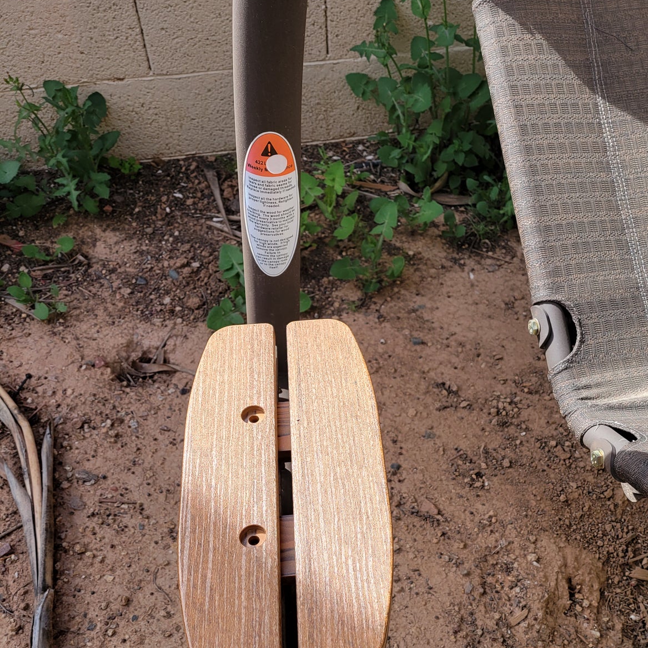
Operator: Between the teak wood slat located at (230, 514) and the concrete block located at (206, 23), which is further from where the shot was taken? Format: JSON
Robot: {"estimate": "concrete block"}
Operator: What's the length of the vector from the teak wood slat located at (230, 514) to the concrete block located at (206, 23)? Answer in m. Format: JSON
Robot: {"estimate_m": 1.28}
